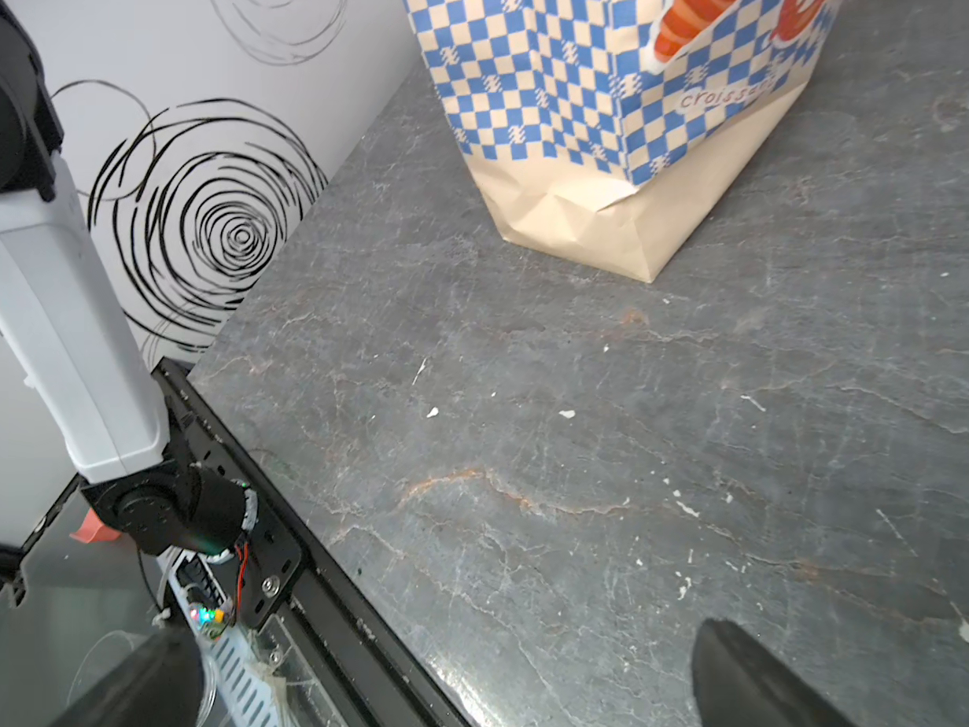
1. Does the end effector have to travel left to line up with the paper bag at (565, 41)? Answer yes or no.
no
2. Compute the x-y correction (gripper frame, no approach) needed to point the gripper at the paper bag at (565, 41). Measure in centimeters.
right by 6.8 and up by 9.8
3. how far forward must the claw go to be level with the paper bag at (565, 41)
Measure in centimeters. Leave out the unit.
25.9
